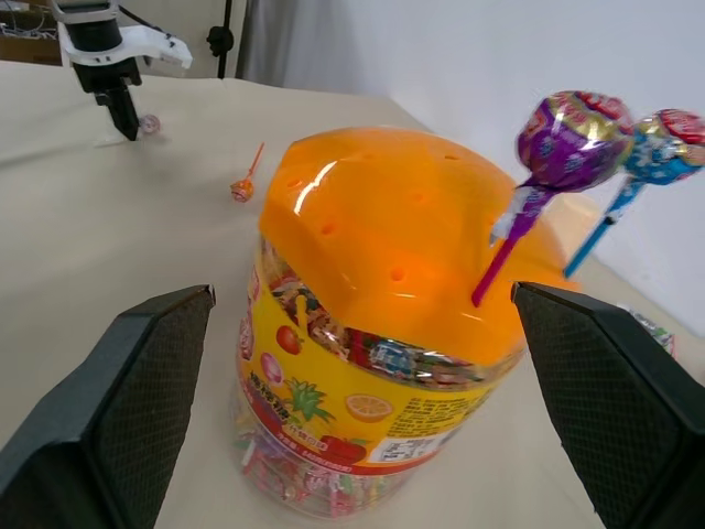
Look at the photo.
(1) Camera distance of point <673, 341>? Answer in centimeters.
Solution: 47.2 centimeters.
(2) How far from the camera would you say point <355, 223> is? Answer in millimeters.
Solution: 159 millimeters.
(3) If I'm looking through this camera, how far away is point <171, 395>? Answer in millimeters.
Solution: 77 millimeters.
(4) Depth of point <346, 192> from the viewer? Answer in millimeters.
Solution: 169 millimeters.
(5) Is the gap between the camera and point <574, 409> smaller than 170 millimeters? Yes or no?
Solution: Yes.
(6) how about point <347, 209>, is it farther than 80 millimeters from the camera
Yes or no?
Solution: Yes.
